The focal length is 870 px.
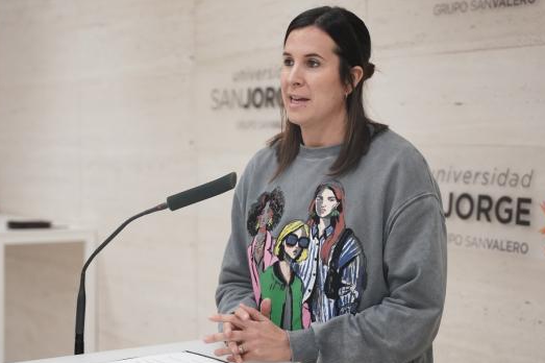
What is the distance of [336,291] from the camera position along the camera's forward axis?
1730mm

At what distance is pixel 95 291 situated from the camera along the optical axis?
3.92 m

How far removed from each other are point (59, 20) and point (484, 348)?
271 cm

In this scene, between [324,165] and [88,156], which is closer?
[324,165]

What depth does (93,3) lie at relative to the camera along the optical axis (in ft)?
12.9

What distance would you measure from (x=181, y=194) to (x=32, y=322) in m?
3.13

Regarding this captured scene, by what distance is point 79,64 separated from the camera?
13.3 feet

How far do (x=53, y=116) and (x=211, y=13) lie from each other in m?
1.26

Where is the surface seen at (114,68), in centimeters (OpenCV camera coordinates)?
(-69, -49, 383)

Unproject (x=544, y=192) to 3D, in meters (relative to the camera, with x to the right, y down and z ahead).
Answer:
(0.68, 0.03, 2.20)

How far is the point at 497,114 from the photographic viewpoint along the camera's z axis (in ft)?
7.53

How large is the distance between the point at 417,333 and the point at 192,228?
75.2 inches

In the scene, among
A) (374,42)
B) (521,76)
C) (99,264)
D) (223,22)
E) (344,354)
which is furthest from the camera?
(99,264)

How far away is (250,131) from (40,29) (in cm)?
167

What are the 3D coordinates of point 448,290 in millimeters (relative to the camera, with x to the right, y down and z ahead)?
(495, 306, 2454)

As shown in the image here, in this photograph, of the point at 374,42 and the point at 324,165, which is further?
the point at 374,42

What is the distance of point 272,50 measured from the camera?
3.08 meters

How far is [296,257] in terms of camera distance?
1.78 metres

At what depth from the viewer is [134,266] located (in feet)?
12.3

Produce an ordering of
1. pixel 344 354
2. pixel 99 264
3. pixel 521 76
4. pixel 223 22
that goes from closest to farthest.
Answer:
1. pixel 344 354
2. pixel 521 76
3. pixel 223 22
4. pixel 99 264

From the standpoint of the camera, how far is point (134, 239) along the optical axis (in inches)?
147

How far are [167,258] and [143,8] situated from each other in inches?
41.0

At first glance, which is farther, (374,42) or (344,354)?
(374,42)
